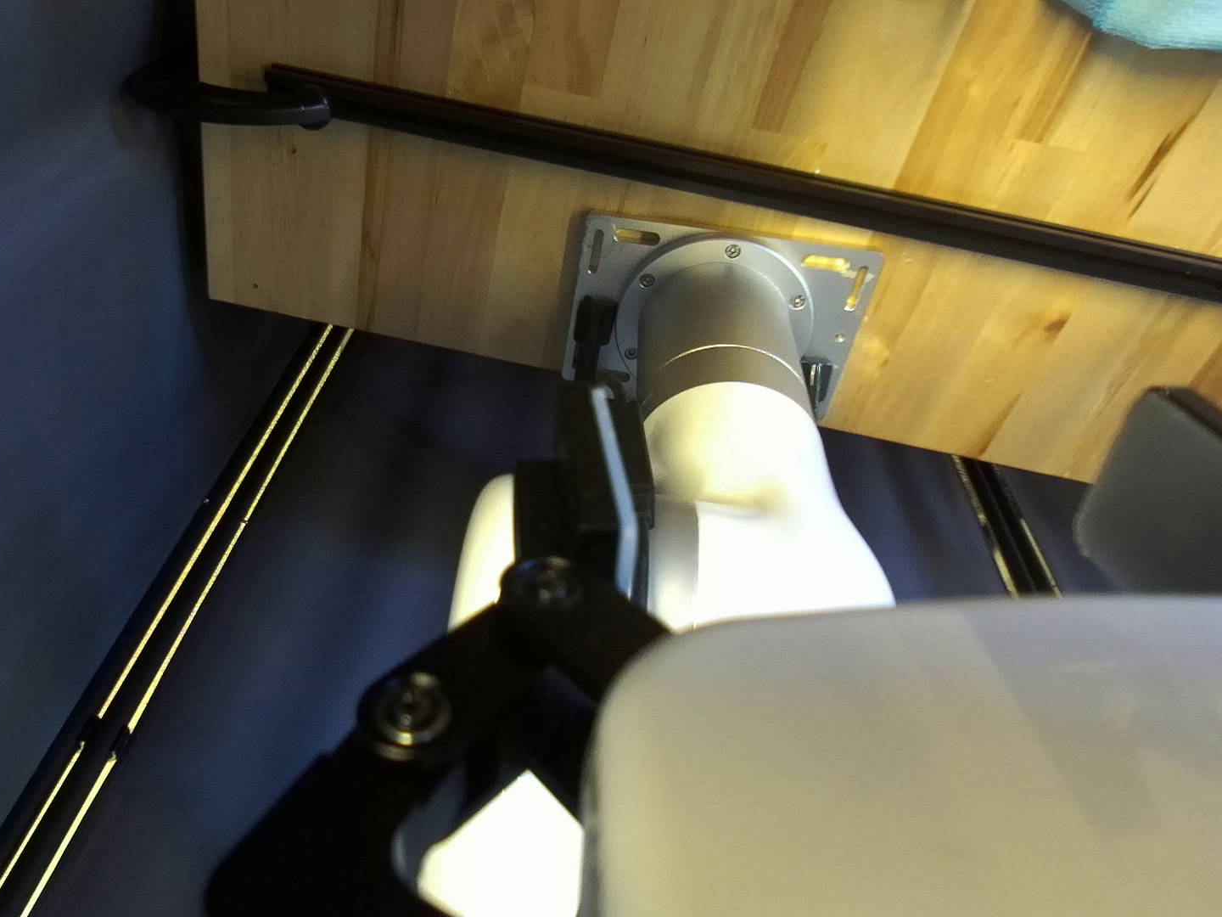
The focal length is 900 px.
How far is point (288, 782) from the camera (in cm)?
66.0
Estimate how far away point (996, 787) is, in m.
0.064
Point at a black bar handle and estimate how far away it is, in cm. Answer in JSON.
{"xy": [169, 93], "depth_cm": 51.9}
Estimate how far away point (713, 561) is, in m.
0.347
